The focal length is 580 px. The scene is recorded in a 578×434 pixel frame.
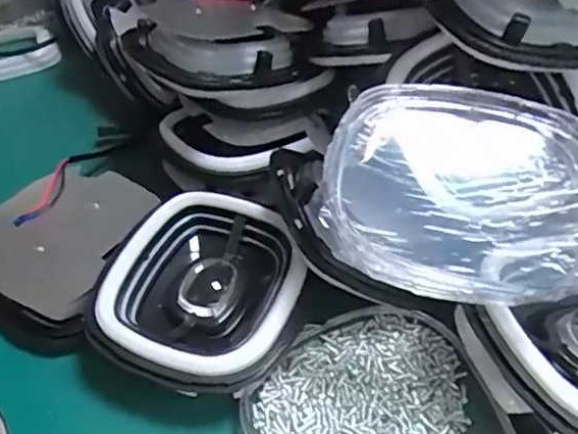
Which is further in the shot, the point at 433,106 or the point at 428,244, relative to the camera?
the point at 433,106

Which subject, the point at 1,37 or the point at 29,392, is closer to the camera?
the point at 29,392

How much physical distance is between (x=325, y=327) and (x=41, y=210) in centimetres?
21.7

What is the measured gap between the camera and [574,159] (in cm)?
33.2

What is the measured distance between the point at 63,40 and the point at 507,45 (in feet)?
1.525

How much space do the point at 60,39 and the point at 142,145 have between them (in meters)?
0.177

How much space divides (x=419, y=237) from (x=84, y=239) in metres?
0.245

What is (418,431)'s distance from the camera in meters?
0.327

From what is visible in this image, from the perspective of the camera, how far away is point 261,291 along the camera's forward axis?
0.369m

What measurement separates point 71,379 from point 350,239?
21.3 centimetres

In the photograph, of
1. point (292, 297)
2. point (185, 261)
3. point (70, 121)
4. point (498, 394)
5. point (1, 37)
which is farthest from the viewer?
point (70, 121)

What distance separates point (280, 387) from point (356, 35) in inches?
9.71

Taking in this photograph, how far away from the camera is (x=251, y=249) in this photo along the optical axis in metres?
0.394

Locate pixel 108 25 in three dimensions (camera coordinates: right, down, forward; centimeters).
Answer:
(-17.2, -18.2, 54.7)

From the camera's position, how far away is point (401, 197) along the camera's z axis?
0.331 metres

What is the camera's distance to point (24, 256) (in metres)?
0.403

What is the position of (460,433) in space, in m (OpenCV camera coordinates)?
(0.096, 0.121, 0.328)

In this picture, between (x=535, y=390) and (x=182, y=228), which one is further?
(x=182, y=228)

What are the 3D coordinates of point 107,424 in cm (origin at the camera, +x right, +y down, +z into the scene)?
(-11.2, 12.8, 34.9)

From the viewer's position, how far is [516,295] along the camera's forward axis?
0.297 meters

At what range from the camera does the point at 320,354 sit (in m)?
0.362

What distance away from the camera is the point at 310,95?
45.6 centimetres

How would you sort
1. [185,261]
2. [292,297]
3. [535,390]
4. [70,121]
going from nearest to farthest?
[535,390] < [292,297] < [185,261] < [70,121]
